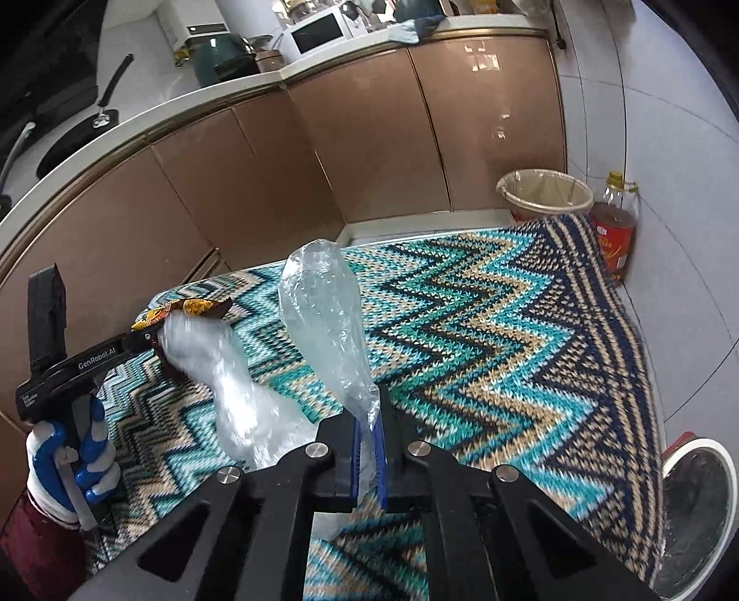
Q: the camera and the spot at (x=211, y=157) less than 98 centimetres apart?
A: Yes.
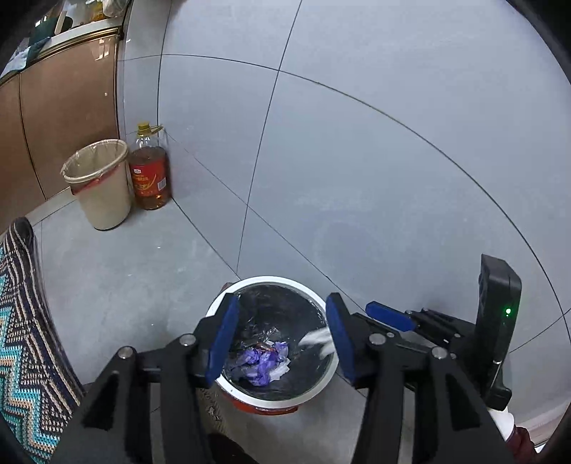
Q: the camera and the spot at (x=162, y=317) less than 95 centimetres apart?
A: Yes.
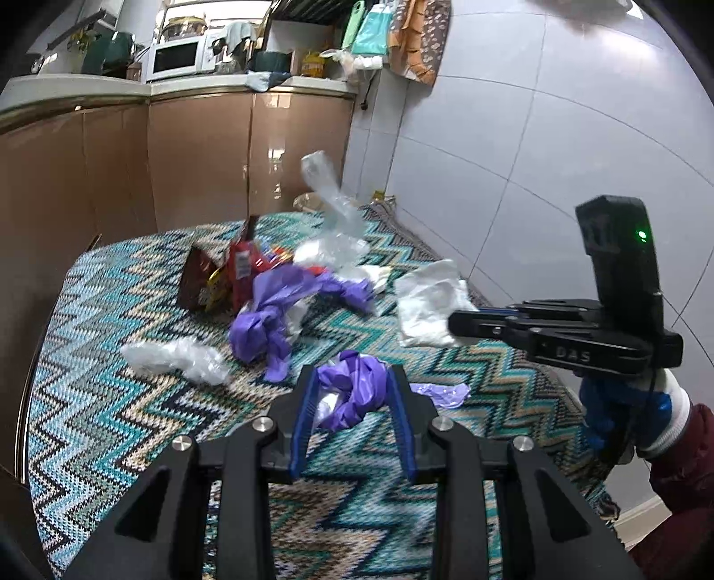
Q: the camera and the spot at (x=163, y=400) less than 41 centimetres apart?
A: Yes.
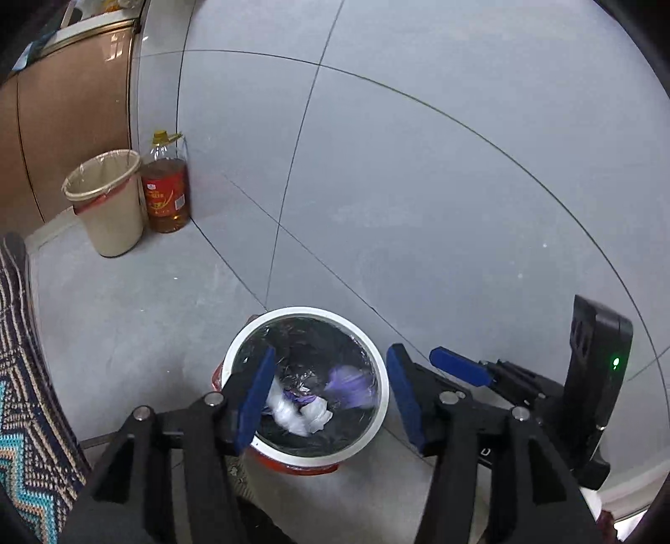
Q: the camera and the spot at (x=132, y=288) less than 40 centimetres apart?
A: No.
